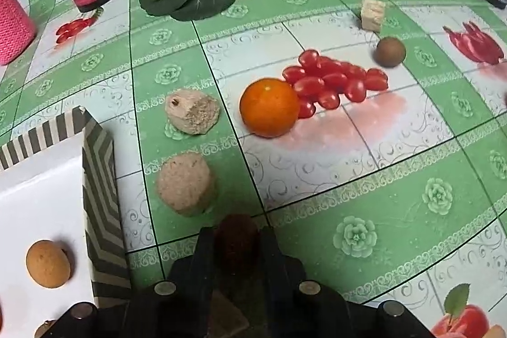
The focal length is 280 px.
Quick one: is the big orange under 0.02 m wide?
No.

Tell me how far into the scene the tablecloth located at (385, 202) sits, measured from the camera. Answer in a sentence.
Relative to the camera, the tablecloth sits at a depth of 0.129 m.

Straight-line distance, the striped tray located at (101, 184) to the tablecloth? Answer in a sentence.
The distance separating the striped tray and the tablecloth is roughly 0.147 m.

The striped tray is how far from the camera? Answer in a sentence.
By my estimate, the striped tray is 0.130 m from the camera.

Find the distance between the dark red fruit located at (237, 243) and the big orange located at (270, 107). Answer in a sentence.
As the crow flies, the dark red fruit to the big orange is 0.067 m.

